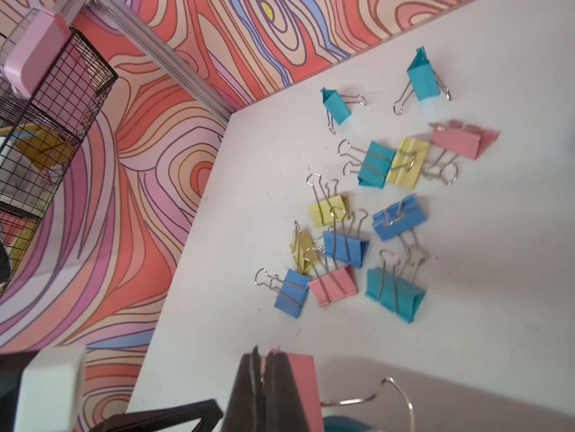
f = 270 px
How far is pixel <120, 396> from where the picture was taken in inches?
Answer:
21.3in
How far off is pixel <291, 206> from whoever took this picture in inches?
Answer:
17.7in
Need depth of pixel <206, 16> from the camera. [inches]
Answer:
21.4in
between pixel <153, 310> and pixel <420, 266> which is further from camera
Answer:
Pixel <153, 310>
